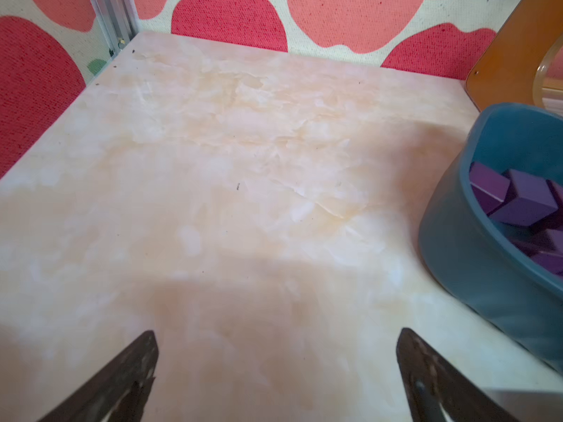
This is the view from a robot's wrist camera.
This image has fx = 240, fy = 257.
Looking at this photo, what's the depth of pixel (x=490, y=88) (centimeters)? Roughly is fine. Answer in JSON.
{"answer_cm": 30}

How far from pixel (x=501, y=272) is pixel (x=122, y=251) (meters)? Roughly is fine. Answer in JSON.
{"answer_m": 0.22}

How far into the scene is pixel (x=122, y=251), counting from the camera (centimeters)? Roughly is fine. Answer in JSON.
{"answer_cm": 16}

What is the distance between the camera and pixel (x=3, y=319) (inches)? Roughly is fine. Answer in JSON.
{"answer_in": 5}

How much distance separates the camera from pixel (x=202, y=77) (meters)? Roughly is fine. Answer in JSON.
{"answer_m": 0.28}

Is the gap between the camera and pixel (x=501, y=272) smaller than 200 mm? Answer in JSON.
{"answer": true}

